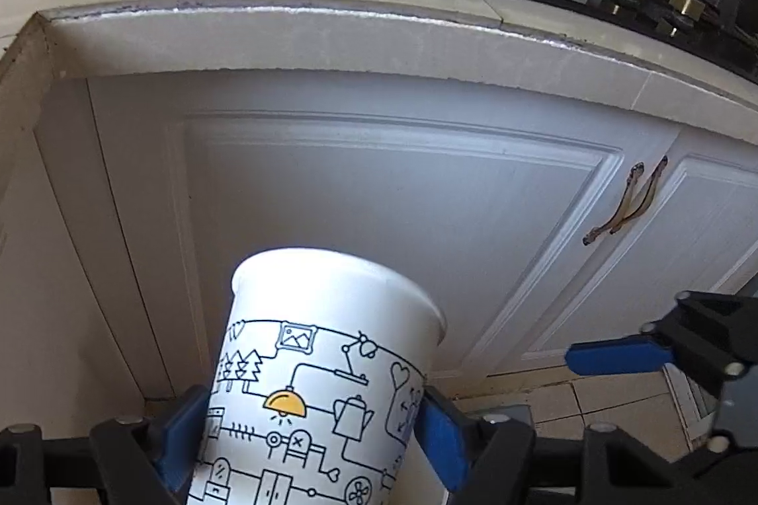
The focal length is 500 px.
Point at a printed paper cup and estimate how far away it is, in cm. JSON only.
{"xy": [321, 397], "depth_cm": 11.2}
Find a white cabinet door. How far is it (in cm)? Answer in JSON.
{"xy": [387, 232], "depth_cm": 52.2}
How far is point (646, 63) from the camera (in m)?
0.305
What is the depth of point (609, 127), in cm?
40.8
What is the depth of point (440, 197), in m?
0.482
